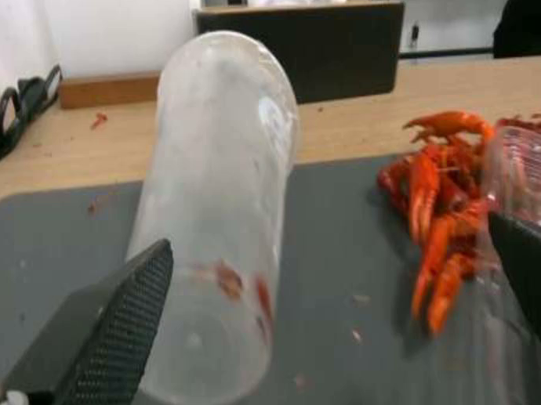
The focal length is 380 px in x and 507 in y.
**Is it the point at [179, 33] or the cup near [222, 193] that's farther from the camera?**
The point at [179, 33]

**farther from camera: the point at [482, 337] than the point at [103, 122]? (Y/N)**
N

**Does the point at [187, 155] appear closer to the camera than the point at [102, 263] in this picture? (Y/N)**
Y

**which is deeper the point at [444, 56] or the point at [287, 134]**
The point at [444, 56]

